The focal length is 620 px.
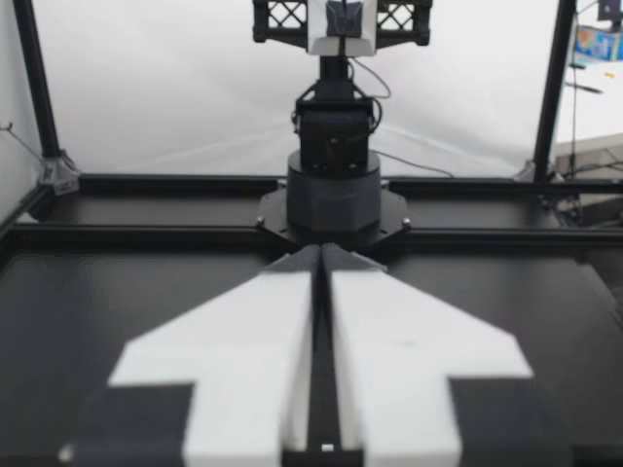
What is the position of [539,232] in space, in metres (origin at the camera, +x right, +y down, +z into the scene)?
(0.252, 0.002, 0.749)

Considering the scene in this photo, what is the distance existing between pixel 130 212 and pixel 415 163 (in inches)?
16.78

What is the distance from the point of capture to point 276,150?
0.983 meters

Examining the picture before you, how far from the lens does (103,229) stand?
0.746 metres

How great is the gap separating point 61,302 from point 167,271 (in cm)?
11.3

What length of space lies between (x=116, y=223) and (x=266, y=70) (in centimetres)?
31.2

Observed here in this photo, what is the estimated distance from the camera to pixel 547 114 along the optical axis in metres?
0.859

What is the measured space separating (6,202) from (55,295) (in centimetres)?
22.8

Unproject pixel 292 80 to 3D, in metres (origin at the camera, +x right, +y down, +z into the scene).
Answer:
(-0.057, -0.224, 0.928)

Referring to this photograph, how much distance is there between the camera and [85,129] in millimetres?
923

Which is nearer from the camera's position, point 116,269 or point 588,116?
point 116,269

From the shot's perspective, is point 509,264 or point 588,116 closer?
point 509,264

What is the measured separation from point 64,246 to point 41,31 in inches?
12.51

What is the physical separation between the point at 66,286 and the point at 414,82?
21.45 inches

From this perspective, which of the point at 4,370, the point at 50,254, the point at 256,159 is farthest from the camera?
the point at 256,159

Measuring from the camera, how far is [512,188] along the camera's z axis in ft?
2.899

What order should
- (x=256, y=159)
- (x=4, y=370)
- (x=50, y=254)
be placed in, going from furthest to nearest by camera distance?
(x=256, y=159), (x=50, y=254), (x=4, y=370)

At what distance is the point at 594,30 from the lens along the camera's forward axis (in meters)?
1.552

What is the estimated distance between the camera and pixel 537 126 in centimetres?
88.2

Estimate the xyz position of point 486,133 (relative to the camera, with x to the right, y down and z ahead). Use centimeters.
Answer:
(23.4, -14.5, 93.5)

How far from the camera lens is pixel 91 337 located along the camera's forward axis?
592 millimetres

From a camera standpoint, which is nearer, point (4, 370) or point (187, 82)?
point (4, 370)

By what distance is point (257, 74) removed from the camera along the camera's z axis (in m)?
0.919
